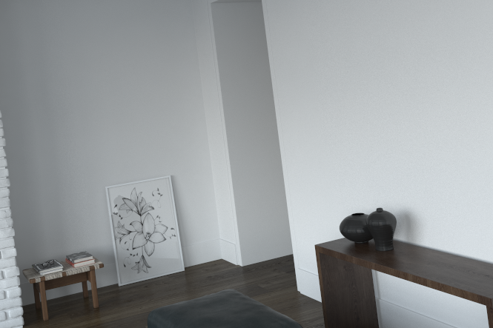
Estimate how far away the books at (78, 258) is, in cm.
551.9
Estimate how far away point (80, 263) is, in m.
5.495
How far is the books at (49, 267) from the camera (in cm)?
539.0
